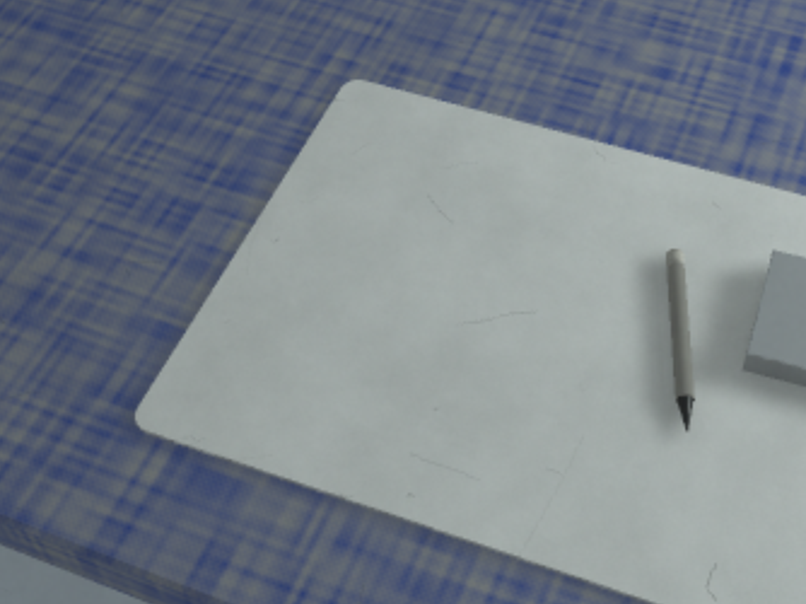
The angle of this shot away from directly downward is 37 deg.
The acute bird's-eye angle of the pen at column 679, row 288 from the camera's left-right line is 86 deg.
